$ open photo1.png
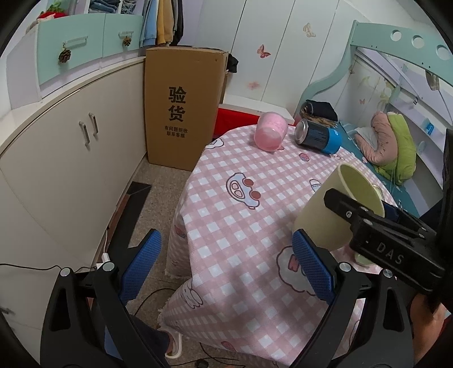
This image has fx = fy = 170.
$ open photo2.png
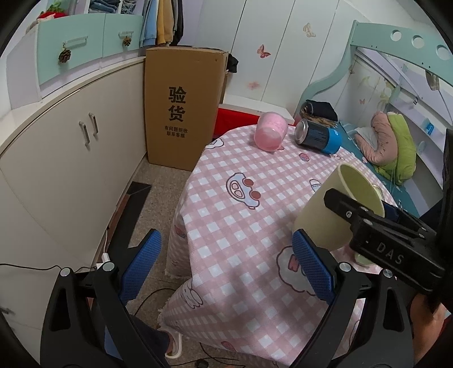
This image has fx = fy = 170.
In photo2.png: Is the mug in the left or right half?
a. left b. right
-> b
